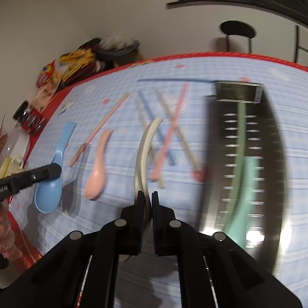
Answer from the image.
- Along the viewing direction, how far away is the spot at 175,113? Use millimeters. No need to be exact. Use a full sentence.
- Seen from the camera, the spot at 175,113 lies at a depth of 260 mm.
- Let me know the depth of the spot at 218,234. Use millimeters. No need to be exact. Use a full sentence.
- The spot at 218,234 appears at a camera distance of 68 mm.
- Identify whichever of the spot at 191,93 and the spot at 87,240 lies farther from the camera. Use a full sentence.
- Given the spot at 191,93 and the spot at 87,240, the farther one from the lens is the spot at 191,93.
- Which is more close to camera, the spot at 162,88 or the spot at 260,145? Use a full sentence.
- Weighing the spot at 162,88 against the spot at 260,145 for camera distance, the nearer is the spot at 260,145.
